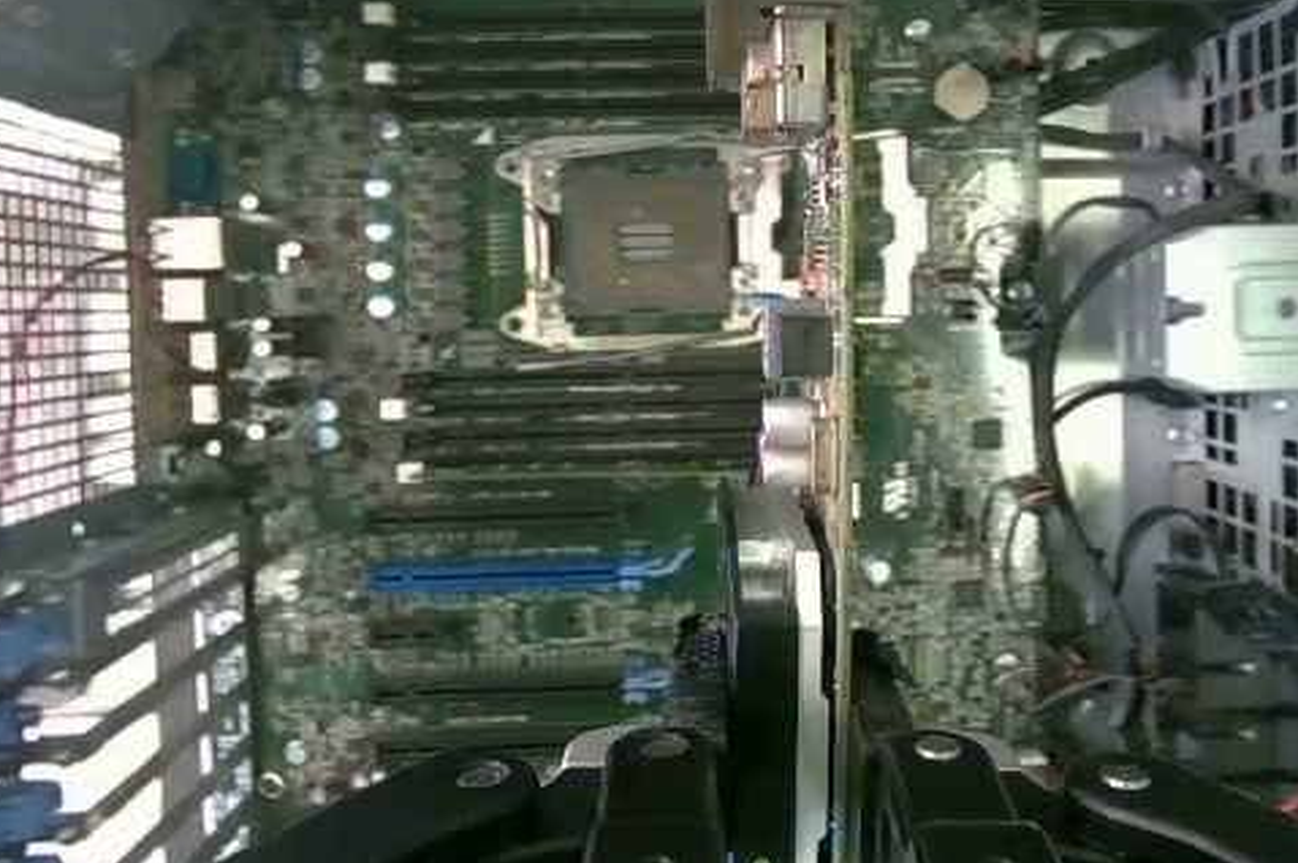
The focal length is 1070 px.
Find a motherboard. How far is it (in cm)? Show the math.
Location: (487, 400)
Endpoints: (194, 409), (1024, 379)
Span in pixels = √((1024 - 194)² + (409 - 379)²) = 831 px
Real span ≈ 29.1 cm
Depth = focal length · real span / span in pixels = 1070 · 29.1 / 831 = 37.5 cm
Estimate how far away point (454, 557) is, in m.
0.380
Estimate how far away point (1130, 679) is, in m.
0.361
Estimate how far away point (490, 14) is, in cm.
37.5
